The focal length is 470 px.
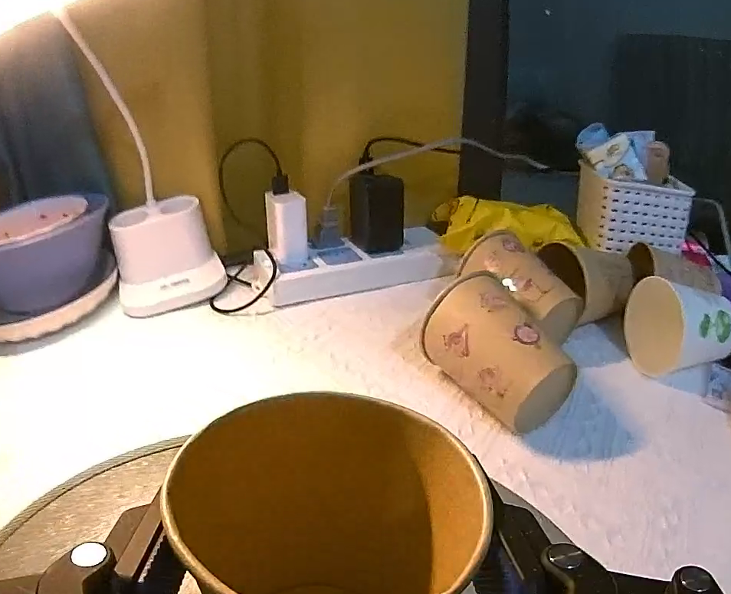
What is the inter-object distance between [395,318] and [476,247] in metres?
0.087

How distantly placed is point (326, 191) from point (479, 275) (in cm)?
20.0

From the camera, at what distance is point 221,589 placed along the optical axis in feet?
0.220

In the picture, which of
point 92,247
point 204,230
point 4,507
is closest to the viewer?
point 4,507

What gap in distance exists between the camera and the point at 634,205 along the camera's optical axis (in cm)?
37.5

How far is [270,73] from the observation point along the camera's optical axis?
40.0 cm

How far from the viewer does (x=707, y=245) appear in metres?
0.428

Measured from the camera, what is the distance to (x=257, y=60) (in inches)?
15.40

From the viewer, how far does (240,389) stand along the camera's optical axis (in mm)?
301

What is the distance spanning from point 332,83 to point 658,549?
1.370 ft

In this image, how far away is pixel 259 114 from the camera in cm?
42.0

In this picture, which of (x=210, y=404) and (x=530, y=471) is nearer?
(x=530, y=471)

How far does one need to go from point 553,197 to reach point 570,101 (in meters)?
0.151

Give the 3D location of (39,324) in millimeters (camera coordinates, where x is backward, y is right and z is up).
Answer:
(-332, -276, -18)

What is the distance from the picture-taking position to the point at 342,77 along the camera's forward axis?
1.276ft

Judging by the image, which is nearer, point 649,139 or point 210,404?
point 210,404

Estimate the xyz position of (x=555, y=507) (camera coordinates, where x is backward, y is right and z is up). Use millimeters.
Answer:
(-213, 100, -106)

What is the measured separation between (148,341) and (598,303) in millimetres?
359

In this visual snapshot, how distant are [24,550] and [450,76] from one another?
475 millimetres

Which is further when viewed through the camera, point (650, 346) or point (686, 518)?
point (650, 346)

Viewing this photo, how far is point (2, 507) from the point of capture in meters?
0.189

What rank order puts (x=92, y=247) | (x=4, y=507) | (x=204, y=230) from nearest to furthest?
(x=4, y=507) < (x=92, y=247) < (x=204, y=230)

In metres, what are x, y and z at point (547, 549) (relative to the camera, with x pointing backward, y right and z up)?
(-0.076, 0.036, -0.047)
